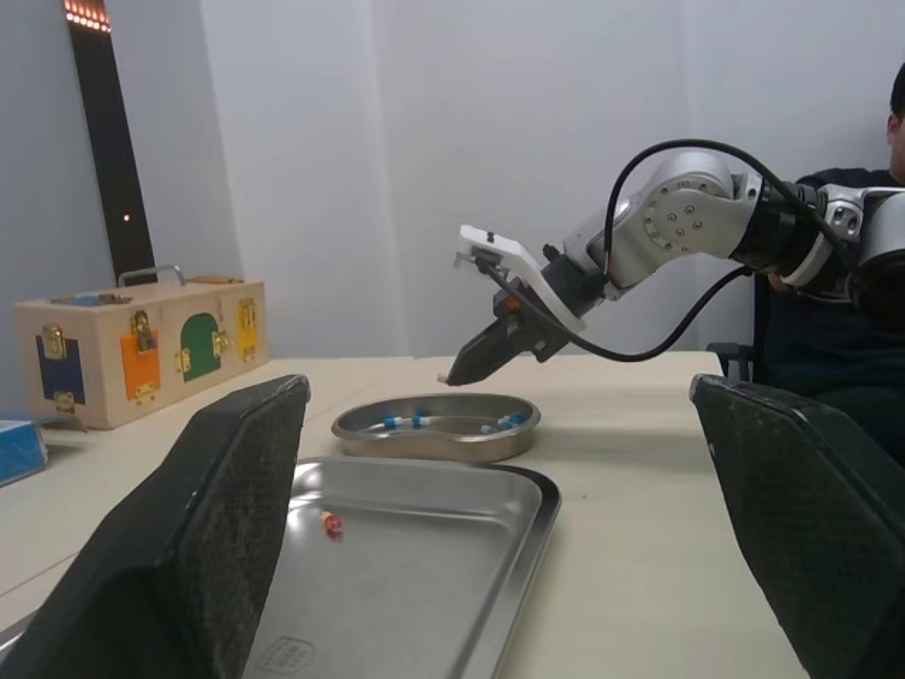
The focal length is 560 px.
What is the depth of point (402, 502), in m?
0.357
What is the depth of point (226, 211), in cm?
89.2
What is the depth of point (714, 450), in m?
0.097
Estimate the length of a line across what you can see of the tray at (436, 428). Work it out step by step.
Physical span ≈ 16.5 cm
Opposite edges: (333, 428), (533, 428)
Apparent span = 533 - 333 = 200 px
